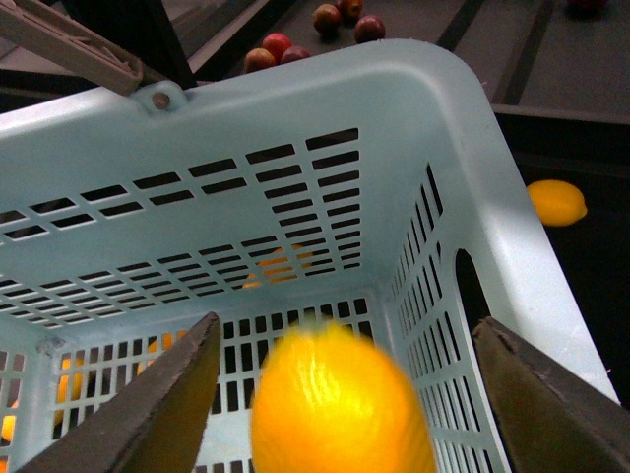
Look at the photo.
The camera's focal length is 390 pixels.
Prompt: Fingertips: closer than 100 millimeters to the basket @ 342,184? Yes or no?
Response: No

